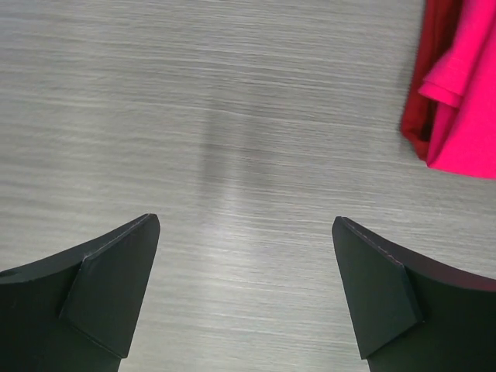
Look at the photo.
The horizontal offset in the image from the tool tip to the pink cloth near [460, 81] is 6.6in to the right.
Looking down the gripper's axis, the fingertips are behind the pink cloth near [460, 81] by 5.2in.
